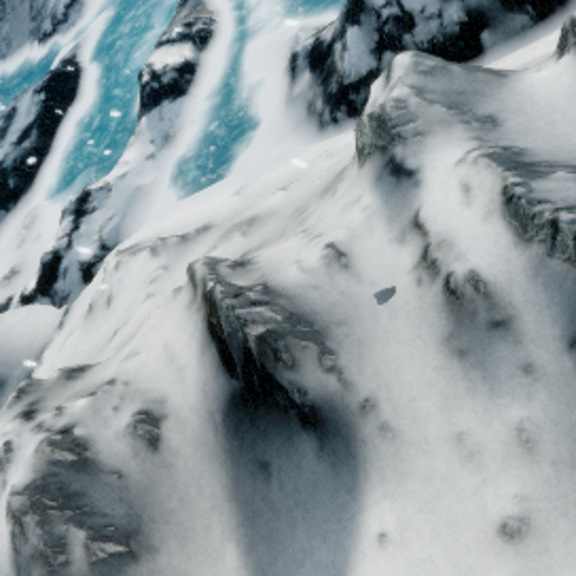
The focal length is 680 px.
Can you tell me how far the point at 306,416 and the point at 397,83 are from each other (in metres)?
1.64

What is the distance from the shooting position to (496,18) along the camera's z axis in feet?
13.8

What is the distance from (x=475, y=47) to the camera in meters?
4.28

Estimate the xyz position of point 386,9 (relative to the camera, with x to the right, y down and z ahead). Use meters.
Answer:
(0.67, -1.84, 4.47)

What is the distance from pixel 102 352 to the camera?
4292mm

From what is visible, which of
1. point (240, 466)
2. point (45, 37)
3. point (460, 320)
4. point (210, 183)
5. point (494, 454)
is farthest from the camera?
point (45, 37)

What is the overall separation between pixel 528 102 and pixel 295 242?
1.24 metres

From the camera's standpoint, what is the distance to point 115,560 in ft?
9.23

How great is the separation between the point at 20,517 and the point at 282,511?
1154 mm

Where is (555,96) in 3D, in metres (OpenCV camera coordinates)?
(1.17, -0.83, 2.90)

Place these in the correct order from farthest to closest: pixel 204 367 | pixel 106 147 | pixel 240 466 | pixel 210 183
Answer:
pixel 106 147 > pixel 210 183 > pixel 204 367 > pixel 240 466

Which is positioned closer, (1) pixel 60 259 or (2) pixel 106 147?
(1) pixel 60 259

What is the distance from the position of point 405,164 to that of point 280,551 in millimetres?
1674

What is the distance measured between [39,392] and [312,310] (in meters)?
1.68

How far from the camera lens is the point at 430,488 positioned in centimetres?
233

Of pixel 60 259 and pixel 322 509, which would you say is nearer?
pixel 322 509

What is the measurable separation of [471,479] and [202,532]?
1168mm

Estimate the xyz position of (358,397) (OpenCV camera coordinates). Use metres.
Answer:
(0.28, 0.43, 2.63)

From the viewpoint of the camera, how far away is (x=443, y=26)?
14.2 feet

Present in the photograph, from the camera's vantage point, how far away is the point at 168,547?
2.81 m

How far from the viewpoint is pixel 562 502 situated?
2.03 meters

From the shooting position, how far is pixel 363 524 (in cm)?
243

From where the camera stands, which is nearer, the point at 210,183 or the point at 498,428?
the point at 498,428
